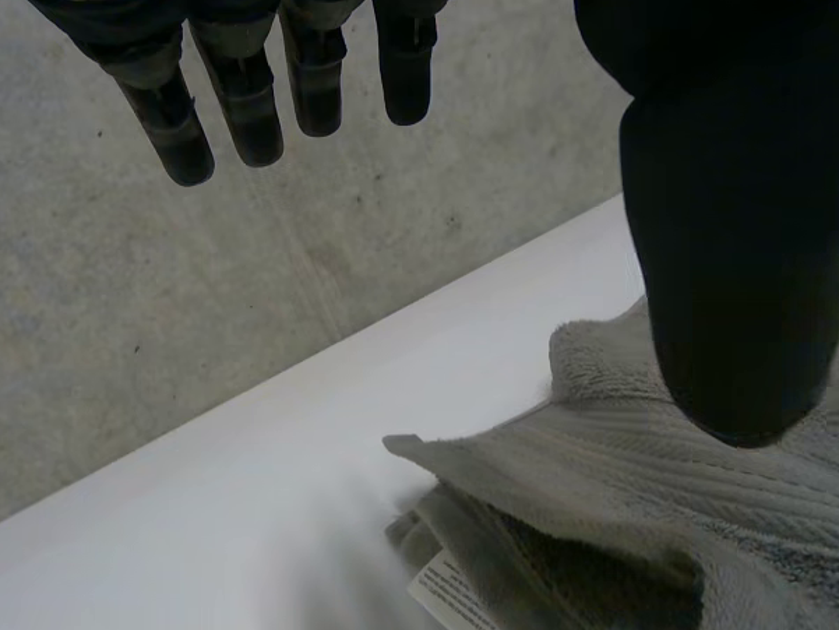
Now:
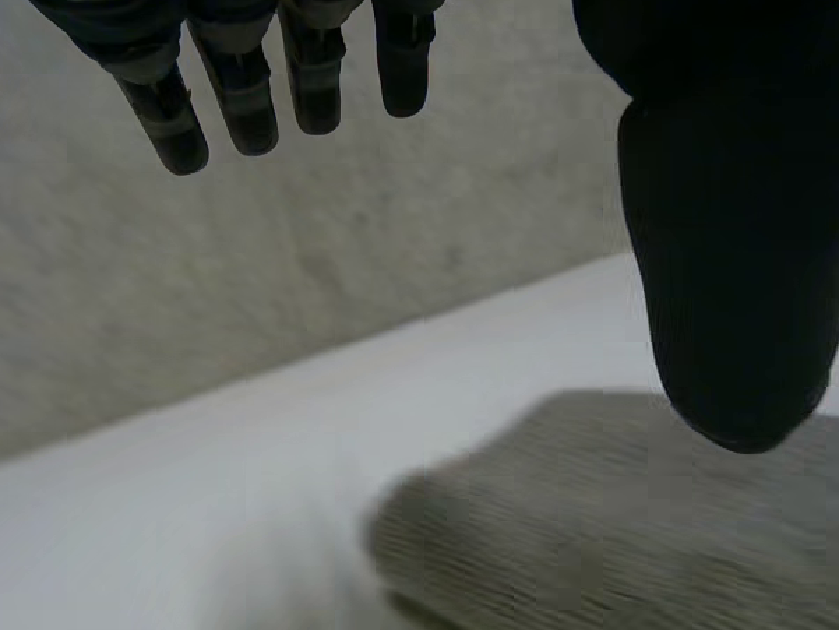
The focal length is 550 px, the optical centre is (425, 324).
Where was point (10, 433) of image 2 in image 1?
[56, 461]
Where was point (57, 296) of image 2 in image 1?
[79, 321]
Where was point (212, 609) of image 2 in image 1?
[301, 563]
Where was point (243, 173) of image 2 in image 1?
[241, 175]
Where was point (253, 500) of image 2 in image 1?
[312, 470]
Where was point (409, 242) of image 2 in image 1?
[409, 217]
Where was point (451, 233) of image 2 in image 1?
[448, 203]
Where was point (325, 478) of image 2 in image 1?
[378, 438]
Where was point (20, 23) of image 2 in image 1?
out of view
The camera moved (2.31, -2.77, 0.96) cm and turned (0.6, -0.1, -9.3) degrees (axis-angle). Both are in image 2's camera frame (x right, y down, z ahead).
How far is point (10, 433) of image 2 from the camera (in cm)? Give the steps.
Same point in image 1: (56, 461)
Lens distortion: small
Without the rotation = (56, 461) rotated by (-0.6, 0.1, 9.3) degrees = (39, 405)
Disparity in x = 39 - 10 = 29 px
Pixels from centre = 39 - 425 = -386 px
Depth = (focal length × move right - pixels from centre × move ahead) / disparity = (550 × 2.31 - (-386) × 0.96) / 29 = (1270.5 - (-370.56)) / 29 = 1641.06 / 29 = 56.6 cm
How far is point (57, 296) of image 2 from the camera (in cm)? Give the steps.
Same point in image 1: (79, 321)
Lens distortion: small
Without the rotation = (79, 321) rotated by (-0.6, 0.1, 9.3) degrees = (85, 271)
Disparity in x = 85 - 57 = 28 px
Pixels from centre = 85 - 425 = -340 px
Depth = (focal length × move right - pixels from centre × move ahead) / disparity = (550 × 2.31 - (-340) × 0.96) / 28 = (1270.5 - (-326.4)) / 28 = 1596.9 / 28 = 57.0 cm
